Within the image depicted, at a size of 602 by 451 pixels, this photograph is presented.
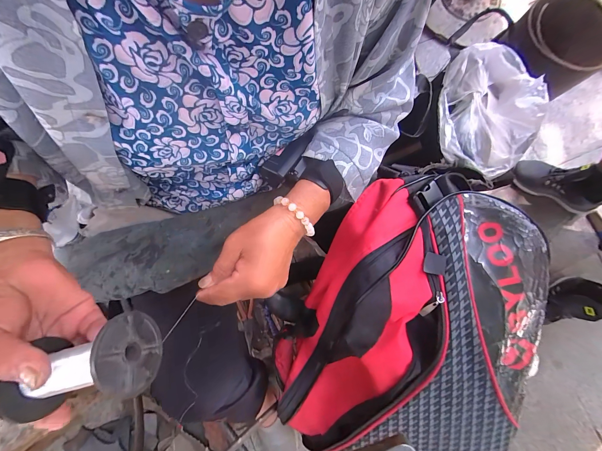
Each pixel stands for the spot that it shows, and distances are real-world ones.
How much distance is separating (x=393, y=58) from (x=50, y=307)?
390mm

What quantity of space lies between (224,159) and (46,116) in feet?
0.438

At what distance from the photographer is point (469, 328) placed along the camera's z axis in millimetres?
330

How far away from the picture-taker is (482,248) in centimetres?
34.5

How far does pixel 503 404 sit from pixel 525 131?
0.643m

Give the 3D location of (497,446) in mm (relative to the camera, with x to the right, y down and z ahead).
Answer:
(279, 314, 358)

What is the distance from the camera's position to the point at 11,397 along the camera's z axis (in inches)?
7.11

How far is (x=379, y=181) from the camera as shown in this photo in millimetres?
397

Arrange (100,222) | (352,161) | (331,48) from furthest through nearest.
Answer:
(100,222), (352,161), (331,48)

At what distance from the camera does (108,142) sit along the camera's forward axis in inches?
8.66

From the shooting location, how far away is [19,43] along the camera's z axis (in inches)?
5.76

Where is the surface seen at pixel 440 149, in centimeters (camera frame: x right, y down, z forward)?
(34.2, -18.7, 62.0)

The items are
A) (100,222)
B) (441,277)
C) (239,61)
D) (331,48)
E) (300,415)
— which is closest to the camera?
(239,61)

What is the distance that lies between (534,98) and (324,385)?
0.783 metres

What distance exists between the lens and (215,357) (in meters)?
0.331

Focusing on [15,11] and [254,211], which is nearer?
[15,11]

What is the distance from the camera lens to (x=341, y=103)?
28.1 centimetres

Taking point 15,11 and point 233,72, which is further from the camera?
point 233,72

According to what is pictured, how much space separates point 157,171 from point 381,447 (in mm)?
377

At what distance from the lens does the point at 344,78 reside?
250 millimetres

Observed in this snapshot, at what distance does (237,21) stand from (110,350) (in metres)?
0.241

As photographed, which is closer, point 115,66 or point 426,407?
point 115,66

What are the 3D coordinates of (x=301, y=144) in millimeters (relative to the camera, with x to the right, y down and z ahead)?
(1, -101, 315)
